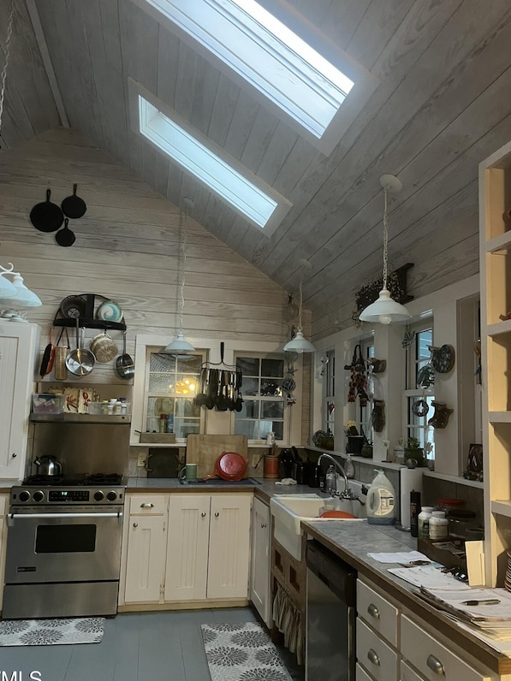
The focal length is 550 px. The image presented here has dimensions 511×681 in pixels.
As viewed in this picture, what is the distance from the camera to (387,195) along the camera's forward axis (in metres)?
2.82

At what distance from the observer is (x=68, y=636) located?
3493 millimetres

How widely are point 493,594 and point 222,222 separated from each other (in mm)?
3591

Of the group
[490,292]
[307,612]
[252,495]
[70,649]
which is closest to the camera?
[490,292]

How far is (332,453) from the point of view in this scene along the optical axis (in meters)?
4.27

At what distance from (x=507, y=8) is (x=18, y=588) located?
419 centimetres

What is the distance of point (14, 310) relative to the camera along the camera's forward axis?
4270 mm

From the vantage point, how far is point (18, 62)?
3715 millimetres

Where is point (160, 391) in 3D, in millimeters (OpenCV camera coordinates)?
(-840, 451, 4830)

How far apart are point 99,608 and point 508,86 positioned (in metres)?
3.93

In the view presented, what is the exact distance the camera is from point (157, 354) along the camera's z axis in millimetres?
4874

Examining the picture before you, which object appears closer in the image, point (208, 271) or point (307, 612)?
point (307, 612)

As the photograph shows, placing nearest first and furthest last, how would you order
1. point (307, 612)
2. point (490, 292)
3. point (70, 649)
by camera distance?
point (490, 292) < point (307, 612) < point (70, 649)

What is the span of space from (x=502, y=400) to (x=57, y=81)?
3829 mm

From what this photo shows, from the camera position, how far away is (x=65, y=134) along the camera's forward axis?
15.9 ft

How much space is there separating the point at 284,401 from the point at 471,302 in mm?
2557

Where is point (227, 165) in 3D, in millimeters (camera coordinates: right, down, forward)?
(-187, -1158, 3631)

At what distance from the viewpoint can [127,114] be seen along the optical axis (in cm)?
398

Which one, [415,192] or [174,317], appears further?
[174,317]

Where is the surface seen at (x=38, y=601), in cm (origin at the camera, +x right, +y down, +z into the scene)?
(-151, 181, 377)

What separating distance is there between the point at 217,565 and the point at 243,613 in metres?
0.39

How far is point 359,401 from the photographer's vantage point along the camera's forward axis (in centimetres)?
386
